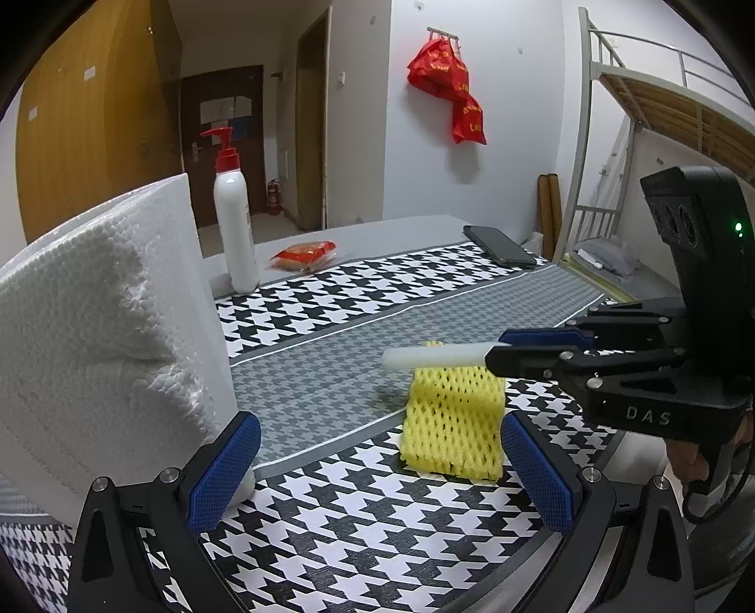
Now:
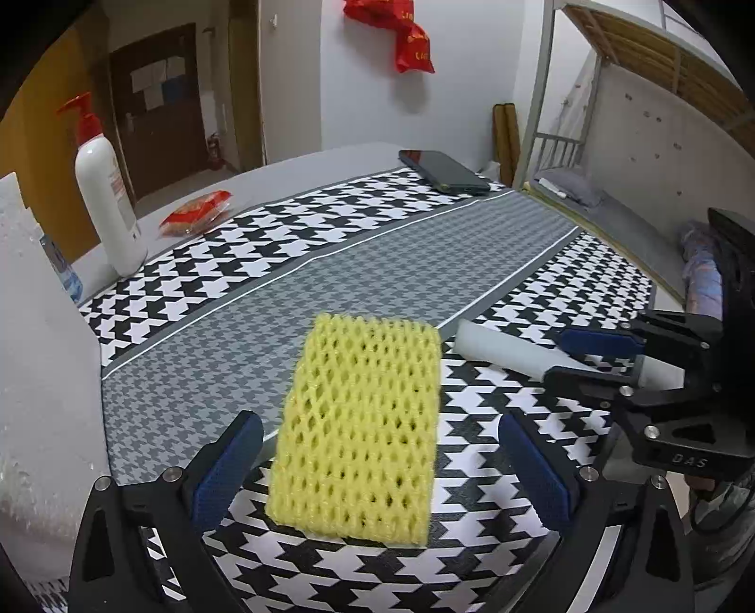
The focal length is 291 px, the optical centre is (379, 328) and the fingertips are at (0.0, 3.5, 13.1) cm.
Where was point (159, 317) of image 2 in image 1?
[287, 329]
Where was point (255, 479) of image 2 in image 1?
[383, 439]
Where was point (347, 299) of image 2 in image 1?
[440, 335]
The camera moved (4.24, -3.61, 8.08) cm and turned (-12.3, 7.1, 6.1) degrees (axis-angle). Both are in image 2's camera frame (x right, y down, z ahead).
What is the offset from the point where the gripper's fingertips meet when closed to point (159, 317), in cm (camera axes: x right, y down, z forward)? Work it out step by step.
In image 1: (287, 329)
Lens distortion: too large to triangulate
Depth by eye ≈ 17.4 cm
Right of the camera ≈ -16.7 cm
Down from the camera ≈ -0.8 cm
Offset = (right, down, depth) − fingertips = (-16.7, -0.8, 17.4) − (0.0, 3.5, 13.1) = (-16.7, -4.3, 4.3) cm
Between the fingers? no
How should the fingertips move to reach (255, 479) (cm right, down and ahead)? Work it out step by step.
In image 1: (383, 439)
Lens distortion: too large to triangulate
Depth by eye ≈ 11.2 cm
Right of the camera ≈ -5.7 cm
Down from the camera ≈ 7.0 cm
Offset = (right, down, depth) − fingertips = (-5.7, 7.0, 11.2) − (0.0, 3.5, 13.1) = (-5.7, 3.5, -1.9) cm
Between the fingers? no
